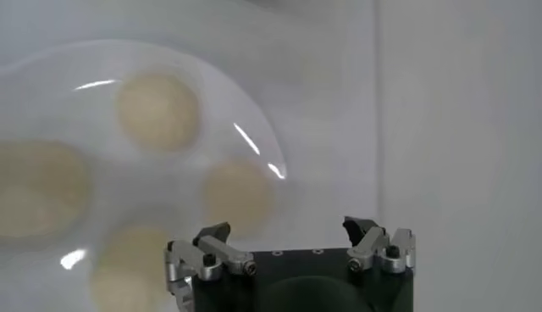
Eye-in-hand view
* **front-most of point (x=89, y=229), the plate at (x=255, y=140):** point (x=89, y=229)
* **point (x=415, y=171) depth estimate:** 451 mm
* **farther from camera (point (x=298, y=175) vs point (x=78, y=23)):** point (x=298, y=175)
